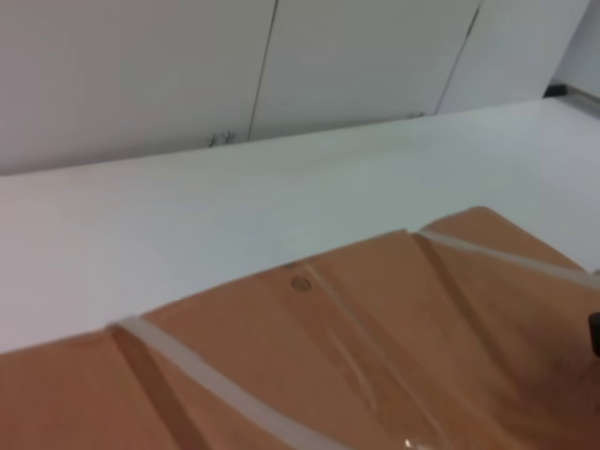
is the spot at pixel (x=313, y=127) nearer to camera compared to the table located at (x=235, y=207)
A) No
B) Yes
A)

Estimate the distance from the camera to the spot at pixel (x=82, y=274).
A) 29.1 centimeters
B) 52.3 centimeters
B)

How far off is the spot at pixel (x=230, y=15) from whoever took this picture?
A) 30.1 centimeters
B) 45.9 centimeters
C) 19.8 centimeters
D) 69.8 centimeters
D)

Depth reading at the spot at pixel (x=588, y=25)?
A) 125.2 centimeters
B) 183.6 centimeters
A)

